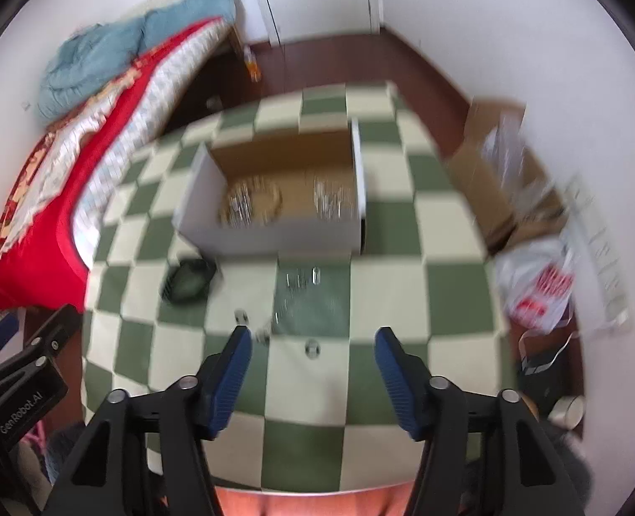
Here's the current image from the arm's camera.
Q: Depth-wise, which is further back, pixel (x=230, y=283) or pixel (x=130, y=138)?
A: pixel (x=130, y=138)
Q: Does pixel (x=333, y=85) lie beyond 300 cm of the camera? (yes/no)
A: no
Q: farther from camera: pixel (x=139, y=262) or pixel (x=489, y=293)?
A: pixel (x=139, y=262)
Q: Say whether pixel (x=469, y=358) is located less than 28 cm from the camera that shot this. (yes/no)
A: yes
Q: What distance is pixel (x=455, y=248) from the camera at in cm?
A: 25.2 cm
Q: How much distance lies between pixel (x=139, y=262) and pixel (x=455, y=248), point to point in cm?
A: 41.0 cm
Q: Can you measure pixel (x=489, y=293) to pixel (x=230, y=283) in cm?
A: 28.0 cm
